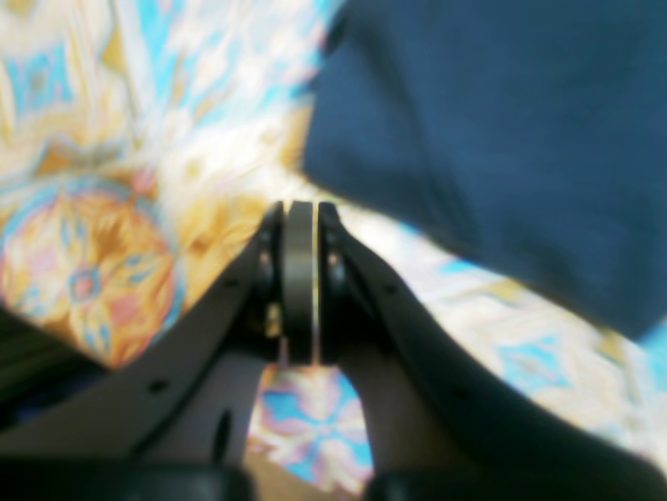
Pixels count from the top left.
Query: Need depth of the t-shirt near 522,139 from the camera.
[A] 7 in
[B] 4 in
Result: A
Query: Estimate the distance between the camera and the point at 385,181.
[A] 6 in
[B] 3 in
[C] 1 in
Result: A
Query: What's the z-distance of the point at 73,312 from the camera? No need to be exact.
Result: 6 in.
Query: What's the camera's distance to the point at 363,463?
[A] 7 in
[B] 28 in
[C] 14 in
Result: A
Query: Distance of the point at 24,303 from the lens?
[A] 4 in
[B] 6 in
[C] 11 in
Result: B
